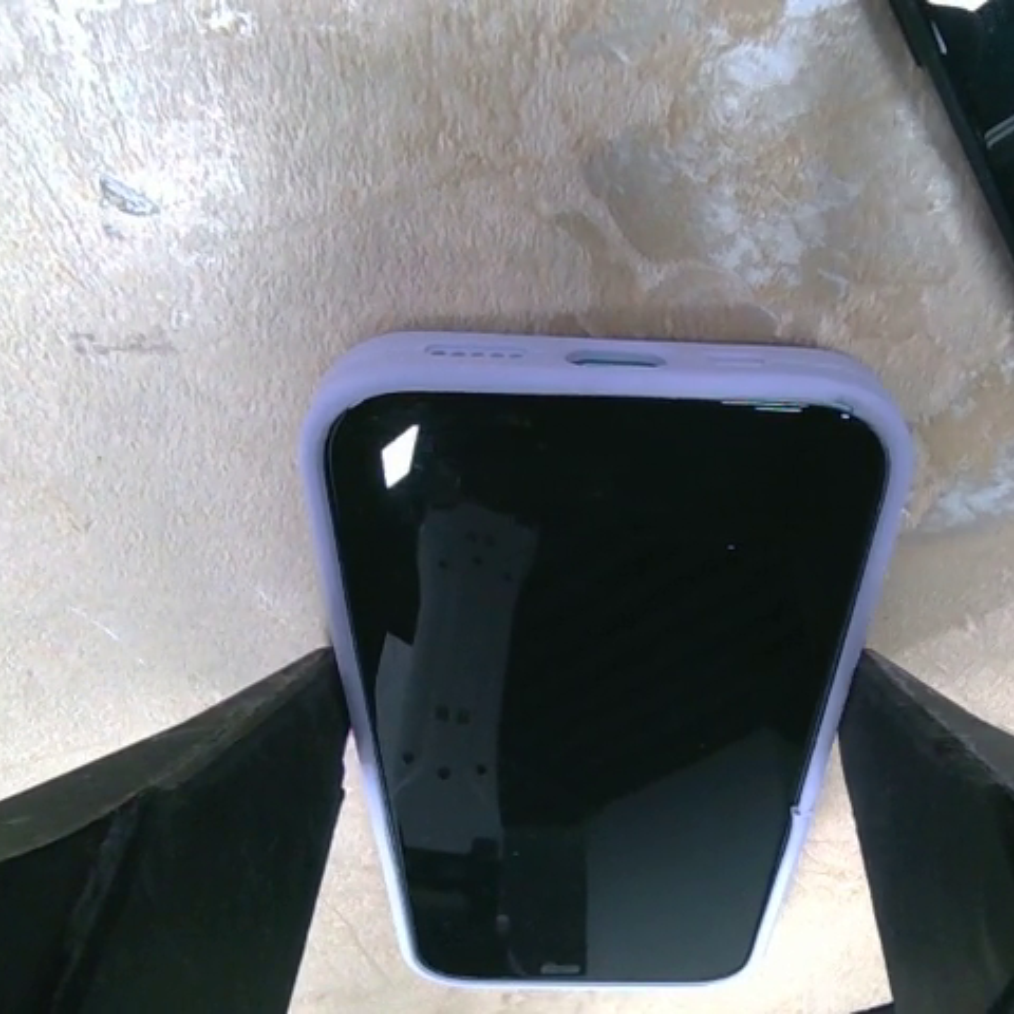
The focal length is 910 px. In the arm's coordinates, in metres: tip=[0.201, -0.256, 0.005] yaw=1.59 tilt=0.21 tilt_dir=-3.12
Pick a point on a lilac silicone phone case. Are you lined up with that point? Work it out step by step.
Lilac silicone phone case: at (601, 362)
Going straight down, the gripper lands at: (594, 663)
Error right in the image ~ 0.003 m
Error up in the image ~ 0.059 m
Image right, in the arm's axes = (cos(yaw), sin(yaw)) = (cos(1.59), sin(1.59)) = (-0.019, 1.000)
Image up, in the arm's axes = (-sin(yaw), cos(yaw)) = (-1.000, -0.019)
Move = error right * image right + error up * image up = 0.003 * (-0.019, 1.000) + 0.059 * (-1.000, -0.019) = (-0.059, 0.002) m
New position = tip + move = (0.201, -0.256) + (-0.059, 0.002) = (0.142, -0.254) m
Length of the move = sqrt((-0.059)**2 + 0.002**2) = 0.059 m
Lined up (within 0.02 m)? 0.059 >= 0.02, so no
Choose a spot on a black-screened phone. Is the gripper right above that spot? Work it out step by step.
Black-screened phone: at (611, 655)
Going straight down, the gripper lands at: (594, 663)
Error right in the image ~ 0.003 m
Error up in the image ~ 0.015 m
Image right, in the arm's axes = (cos(yaw), sin(yaw)) = (cos(1.59), sin(1.59)) = (-0.019, 1.000)
Image up, in the arm's axes = (-sin(yaw), cos(yaw)) = (-1.000, -0.019)
Move = error right * image right + error up * image up = 0.003 * (-0.019, 1.000) + 0.015 * (-1.000, -0.019) = (-0.015, 0.003) m
New position = tip + move = (0.201, -0.256) + (-0.015, 0.003) = (0.186, -0.253) m
Length of the move = sqrt((-0.015)**2 + 0.003**2) = 0.015 m
Lined up (within 0.02 m)? 0.015 < 0.02, so yes
